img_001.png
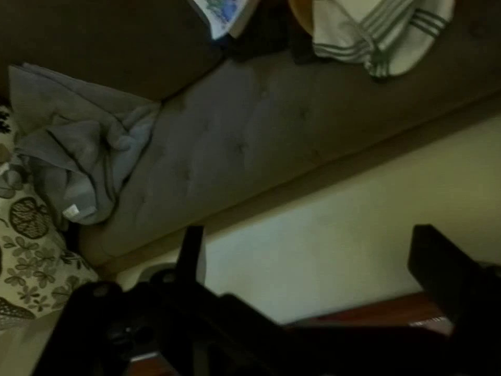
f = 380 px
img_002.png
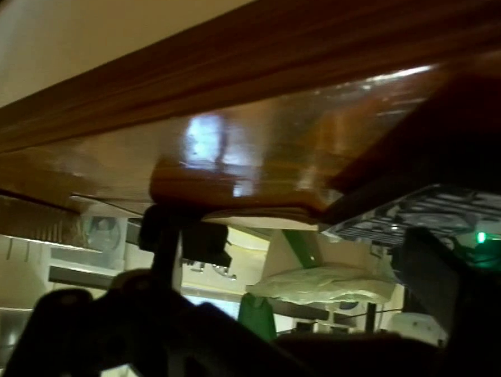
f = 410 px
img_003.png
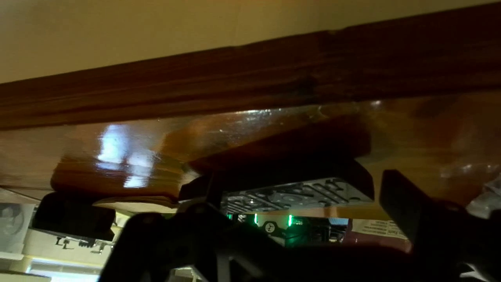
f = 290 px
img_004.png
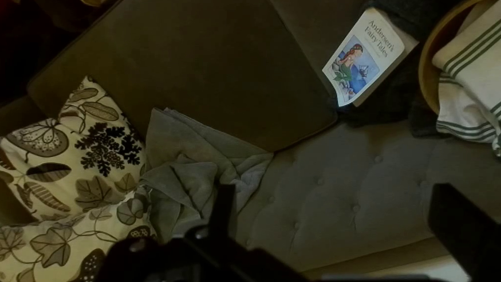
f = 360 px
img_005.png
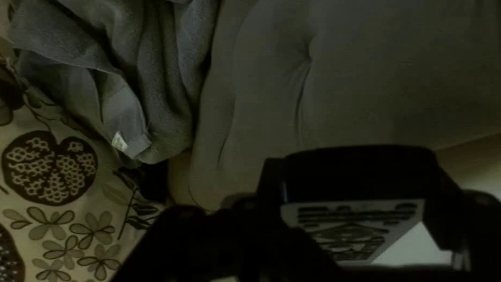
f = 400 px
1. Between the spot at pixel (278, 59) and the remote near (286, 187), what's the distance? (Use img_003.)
8.6 centimetres
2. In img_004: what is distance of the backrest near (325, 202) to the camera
88.2 centimetres
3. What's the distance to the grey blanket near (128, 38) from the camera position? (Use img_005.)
53.8 centimetres
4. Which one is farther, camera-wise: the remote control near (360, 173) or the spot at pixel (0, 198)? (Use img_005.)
The spot at pixel (0, 198)
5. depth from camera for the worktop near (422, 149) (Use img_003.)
17.3 centimetres
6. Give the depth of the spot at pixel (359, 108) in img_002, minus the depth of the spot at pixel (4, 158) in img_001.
-82.5 centimetres
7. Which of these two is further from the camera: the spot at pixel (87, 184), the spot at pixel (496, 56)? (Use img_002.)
The spot at pixel (87, 184)
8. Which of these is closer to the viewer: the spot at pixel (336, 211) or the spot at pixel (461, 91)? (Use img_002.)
The spot at pixel (461, 91)
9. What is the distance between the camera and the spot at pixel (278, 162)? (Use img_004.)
107.5 centimetres
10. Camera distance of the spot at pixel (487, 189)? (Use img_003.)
20.4 centimetres
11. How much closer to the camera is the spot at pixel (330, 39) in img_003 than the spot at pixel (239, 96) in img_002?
2.2 centimetres
